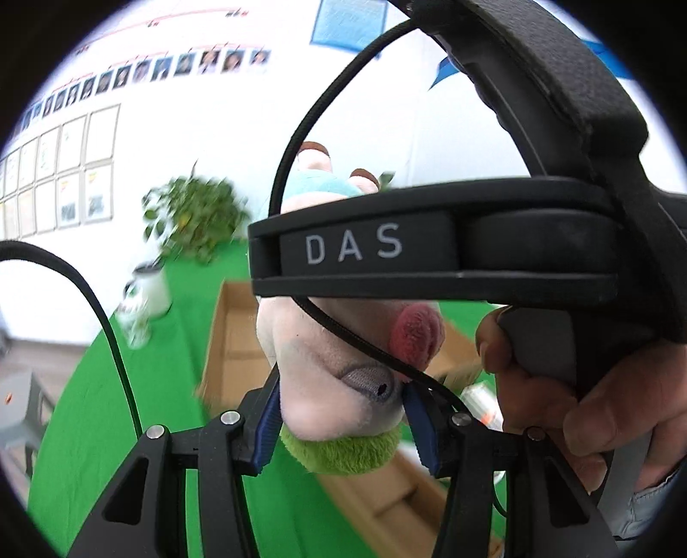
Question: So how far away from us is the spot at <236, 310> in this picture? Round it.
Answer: I'd say 56cm.

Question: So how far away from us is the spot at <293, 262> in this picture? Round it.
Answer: I'd say 6cm.

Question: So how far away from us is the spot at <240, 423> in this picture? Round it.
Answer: I'd say 7cm.

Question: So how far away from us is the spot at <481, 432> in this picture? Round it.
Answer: I'd say 7cm.

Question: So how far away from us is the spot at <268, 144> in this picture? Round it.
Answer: I'd say 108cm.

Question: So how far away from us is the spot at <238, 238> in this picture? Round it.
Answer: I'd say 118cm.

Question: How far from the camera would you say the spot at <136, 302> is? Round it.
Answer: Depth: 39cm.

